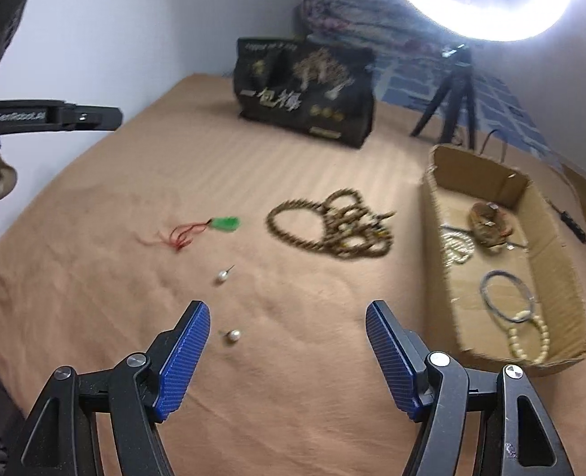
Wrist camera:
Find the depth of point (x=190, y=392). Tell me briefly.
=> About 185mm.
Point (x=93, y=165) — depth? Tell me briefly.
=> I'd say 381mm.
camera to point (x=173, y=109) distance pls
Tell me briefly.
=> Approximately 500mm.
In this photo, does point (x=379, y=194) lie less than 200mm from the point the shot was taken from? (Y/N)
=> N
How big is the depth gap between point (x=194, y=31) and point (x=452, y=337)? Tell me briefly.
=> I'd say 385mm.
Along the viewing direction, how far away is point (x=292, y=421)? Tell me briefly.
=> 173mm from the camera.
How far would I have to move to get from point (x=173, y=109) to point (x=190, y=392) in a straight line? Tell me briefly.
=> About 533mm.
